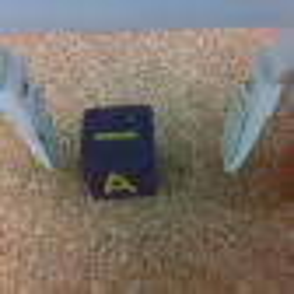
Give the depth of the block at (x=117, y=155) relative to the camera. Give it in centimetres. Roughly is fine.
17 cm
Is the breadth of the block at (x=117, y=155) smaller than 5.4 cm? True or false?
True
